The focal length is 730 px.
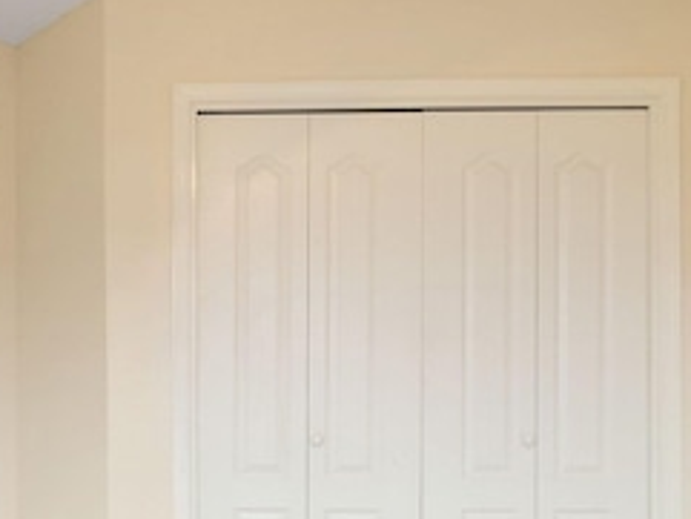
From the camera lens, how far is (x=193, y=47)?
8.61 ft

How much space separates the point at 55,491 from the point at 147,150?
1.29 m

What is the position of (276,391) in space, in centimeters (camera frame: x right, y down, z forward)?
(-25, 46, 251)

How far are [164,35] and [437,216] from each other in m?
1.13

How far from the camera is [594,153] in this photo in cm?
280

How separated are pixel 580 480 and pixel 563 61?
4.64 ft

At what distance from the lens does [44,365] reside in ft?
8.51

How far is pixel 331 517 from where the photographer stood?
2.48m

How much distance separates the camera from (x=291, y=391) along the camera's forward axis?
99.1 inches

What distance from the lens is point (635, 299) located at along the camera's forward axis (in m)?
2.73

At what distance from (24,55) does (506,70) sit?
1789mm

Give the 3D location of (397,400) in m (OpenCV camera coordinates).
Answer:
(0.16, 0.49, 2.57)

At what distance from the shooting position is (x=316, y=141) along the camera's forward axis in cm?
266

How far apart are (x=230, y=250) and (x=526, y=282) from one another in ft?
3.29

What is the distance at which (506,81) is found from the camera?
2770mm

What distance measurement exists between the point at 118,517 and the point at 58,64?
168 centimetres

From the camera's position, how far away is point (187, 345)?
8.00ft

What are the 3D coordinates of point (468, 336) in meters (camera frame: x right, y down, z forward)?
(0.39, 0.28, 2.63)
